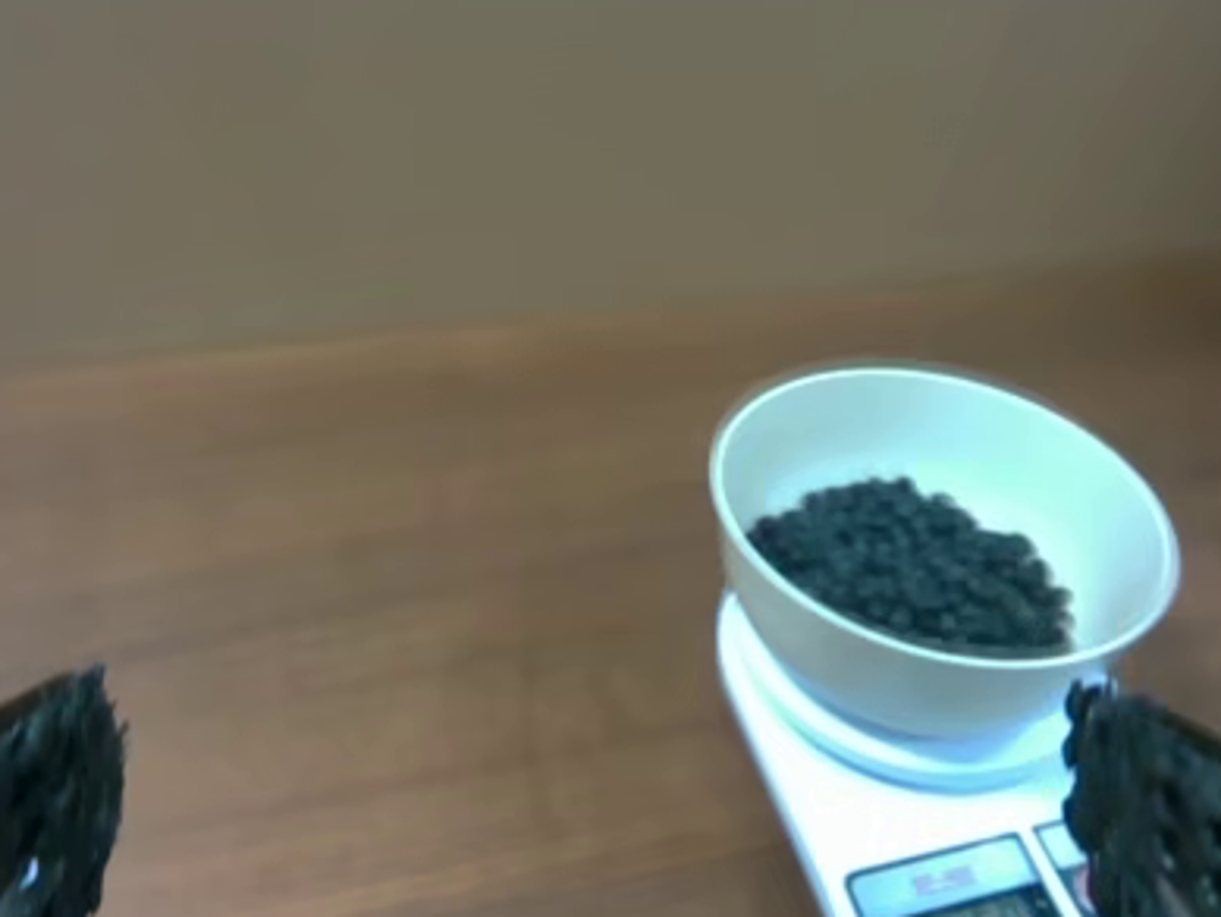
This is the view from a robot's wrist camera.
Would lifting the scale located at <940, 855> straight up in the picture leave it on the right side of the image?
yes
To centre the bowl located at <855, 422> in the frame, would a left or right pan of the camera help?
right
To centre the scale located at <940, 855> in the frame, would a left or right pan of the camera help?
right
